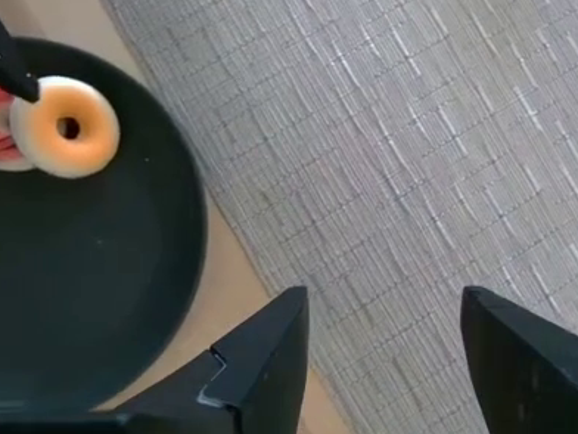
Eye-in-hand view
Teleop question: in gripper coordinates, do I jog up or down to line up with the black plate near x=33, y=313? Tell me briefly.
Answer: Move the gripper down.
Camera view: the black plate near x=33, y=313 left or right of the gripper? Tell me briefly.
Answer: Looks like left.
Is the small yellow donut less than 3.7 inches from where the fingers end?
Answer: No.
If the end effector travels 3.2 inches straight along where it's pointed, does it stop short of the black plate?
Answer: Yes.
